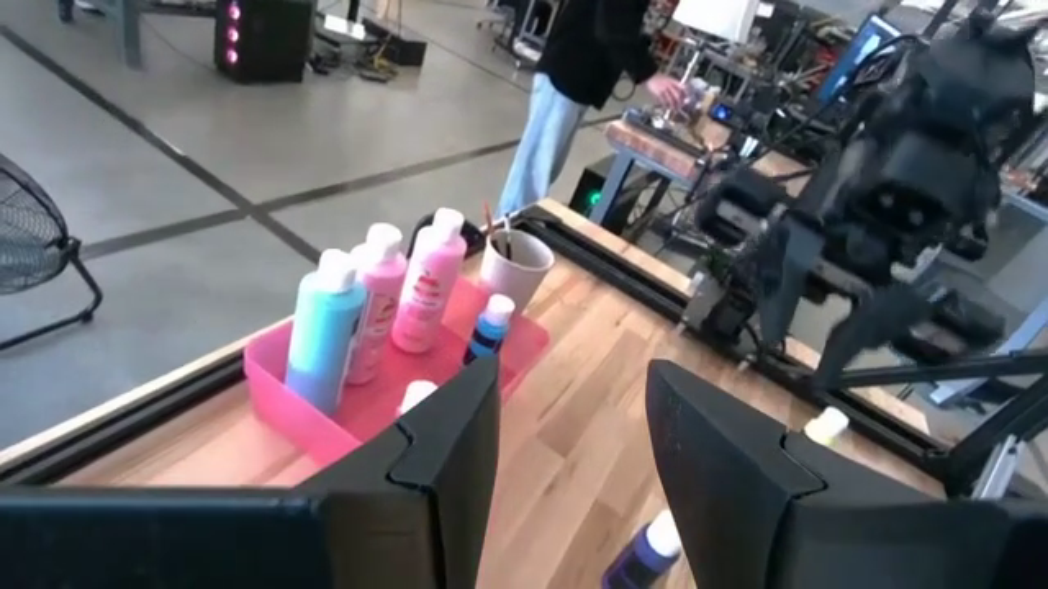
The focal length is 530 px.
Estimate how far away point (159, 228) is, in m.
1.89
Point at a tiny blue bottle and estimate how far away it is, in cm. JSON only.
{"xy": [493, 321], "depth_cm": 53.4}
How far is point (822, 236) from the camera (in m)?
0.32
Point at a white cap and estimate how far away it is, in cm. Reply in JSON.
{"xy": [660, 534], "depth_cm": 39.1}
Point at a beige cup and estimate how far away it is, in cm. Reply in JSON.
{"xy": [511, 277], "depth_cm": 60.2}
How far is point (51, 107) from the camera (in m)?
2.27
